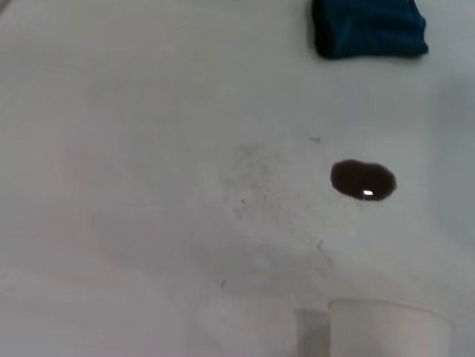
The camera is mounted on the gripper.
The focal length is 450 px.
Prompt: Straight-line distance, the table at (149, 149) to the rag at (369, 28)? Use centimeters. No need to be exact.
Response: 24 centimeters.

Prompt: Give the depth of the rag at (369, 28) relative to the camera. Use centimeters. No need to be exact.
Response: 44 centimeters.

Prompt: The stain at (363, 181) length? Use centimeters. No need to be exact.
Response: 5 centimeters.

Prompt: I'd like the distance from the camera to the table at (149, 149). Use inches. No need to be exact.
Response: 15 inches.

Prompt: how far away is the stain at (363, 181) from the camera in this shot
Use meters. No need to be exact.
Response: 0.37 meters.

